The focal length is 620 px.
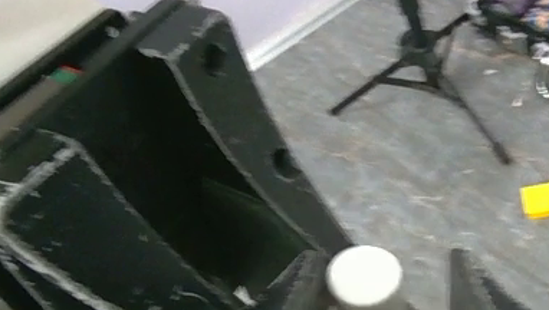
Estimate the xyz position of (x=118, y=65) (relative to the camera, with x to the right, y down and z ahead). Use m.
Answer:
(-0.033, -0.019, 0.144)

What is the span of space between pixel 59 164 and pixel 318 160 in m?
0.498

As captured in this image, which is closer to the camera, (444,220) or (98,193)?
(98,193)

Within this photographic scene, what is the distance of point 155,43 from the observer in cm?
14.5

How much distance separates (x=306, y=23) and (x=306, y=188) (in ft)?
1.915

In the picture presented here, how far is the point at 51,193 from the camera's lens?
0.123 metres

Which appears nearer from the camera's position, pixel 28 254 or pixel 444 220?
pixel 28 254

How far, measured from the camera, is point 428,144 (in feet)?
1.889

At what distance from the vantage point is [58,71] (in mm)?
144

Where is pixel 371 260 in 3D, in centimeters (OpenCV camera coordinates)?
(2.1, 2.3, 13.4)

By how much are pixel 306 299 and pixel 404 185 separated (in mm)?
465

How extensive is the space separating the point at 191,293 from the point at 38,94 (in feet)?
0.172

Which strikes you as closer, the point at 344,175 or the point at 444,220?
the point at 444,220

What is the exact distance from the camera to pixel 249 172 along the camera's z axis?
0.156 m

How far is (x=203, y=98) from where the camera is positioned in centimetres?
14.8

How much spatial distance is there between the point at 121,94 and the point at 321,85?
20.68 inches

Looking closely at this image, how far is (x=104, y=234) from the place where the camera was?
13.1 cm

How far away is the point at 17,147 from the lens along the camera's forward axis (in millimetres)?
128

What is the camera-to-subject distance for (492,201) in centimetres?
52.1

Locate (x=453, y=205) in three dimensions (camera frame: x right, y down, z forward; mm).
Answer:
(159, 45, 534)

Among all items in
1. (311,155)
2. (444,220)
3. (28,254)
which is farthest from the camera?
(311,155)

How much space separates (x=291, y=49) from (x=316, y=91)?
0.072 metres

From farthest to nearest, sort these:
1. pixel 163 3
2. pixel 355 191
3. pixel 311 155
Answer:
1. pixel 311 155
2. pixel 355 191
3. pixel 163 3
